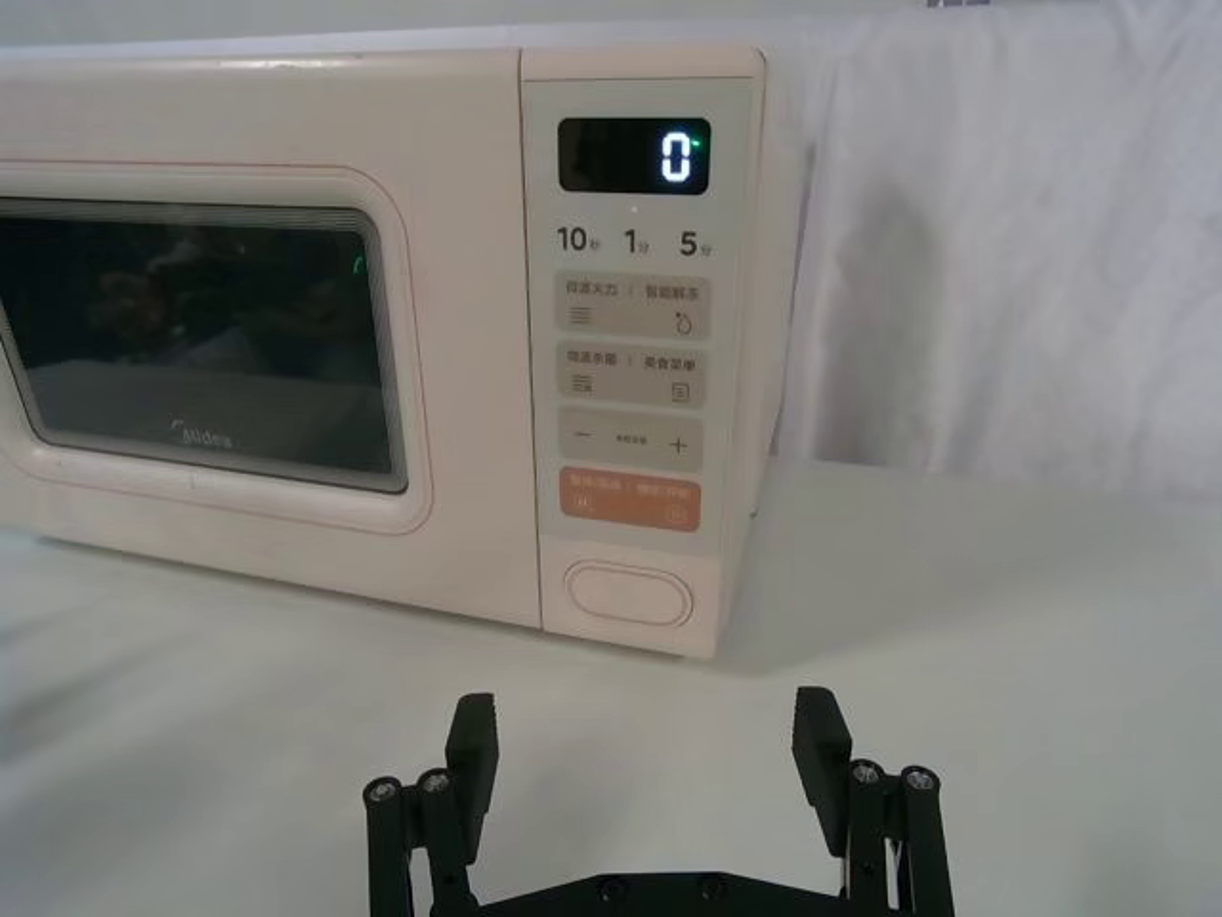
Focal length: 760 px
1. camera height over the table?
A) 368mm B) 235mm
B
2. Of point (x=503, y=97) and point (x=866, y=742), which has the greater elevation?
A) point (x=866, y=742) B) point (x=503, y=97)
B
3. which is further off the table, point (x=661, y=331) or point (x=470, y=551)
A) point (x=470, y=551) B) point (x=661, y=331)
B
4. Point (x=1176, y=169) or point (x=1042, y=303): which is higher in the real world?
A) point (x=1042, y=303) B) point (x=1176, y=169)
B
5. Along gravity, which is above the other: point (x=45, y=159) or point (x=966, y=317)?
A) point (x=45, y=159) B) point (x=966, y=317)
A
